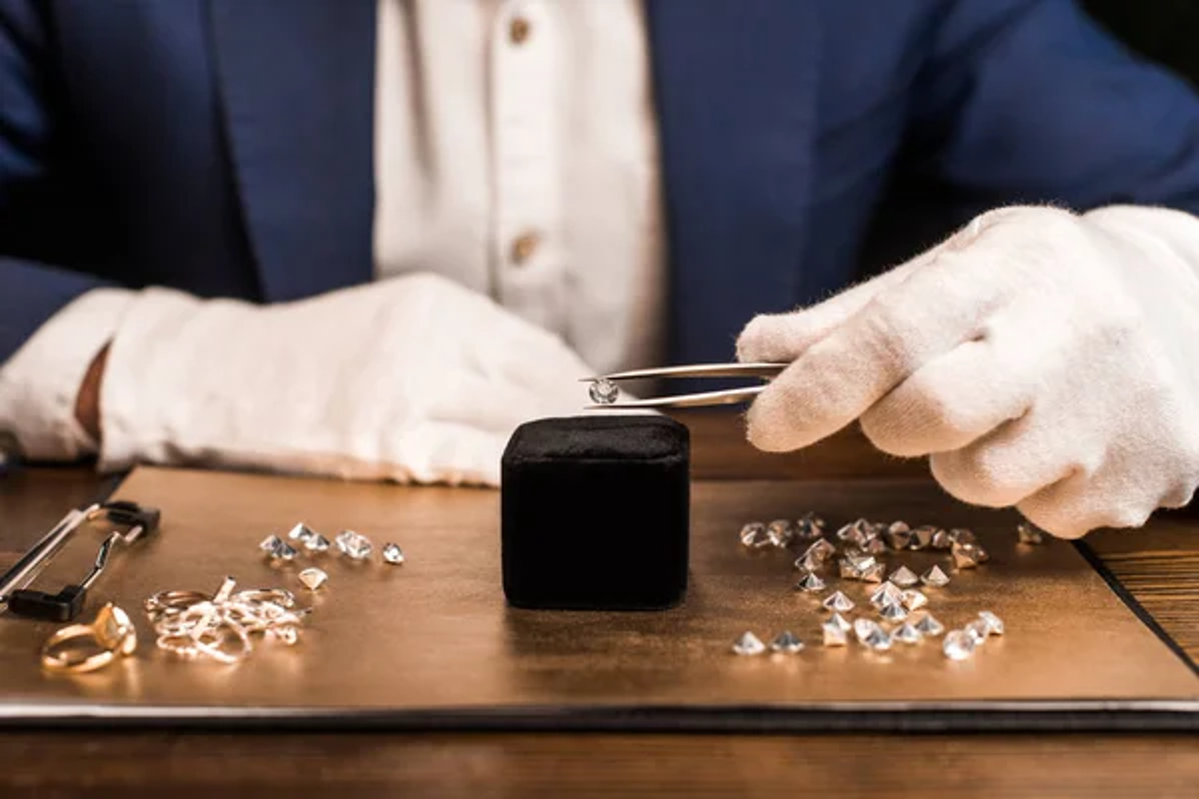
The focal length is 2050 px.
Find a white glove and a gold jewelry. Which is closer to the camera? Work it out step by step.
White glove: pixel (332, 382), depth ≈ 71.9 cm
Gold jewelry: pixel (90, 644), depth ≈ 53.4 cm
Depths: 53.4 < 71.9
Answer: gold jewelry
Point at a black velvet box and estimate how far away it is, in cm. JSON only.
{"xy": [596, 514], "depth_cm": 54.7}
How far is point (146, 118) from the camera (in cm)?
85.4
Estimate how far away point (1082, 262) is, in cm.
57.8
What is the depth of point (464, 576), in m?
0.583
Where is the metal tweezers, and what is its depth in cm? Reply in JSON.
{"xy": [692, 372], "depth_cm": 58.5}
